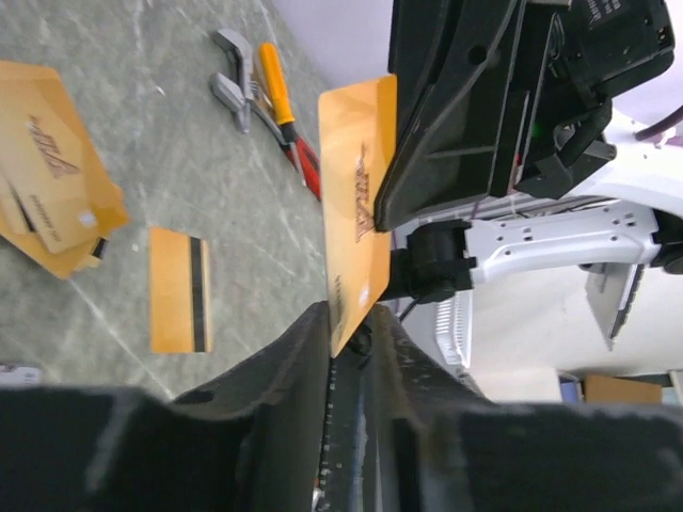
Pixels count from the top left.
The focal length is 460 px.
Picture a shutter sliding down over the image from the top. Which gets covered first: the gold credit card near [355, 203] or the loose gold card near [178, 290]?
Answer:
The gold credit card.
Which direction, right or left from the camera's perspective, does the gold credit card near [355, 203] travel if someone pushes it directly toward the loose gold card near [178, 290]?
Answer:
Left.
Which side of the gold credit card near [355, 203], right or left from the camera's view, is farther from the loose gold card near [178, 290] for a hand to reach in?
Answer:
Right.
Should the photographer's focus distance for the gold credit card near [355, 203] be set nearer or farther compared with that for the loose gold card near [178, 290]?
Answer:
Nearer.
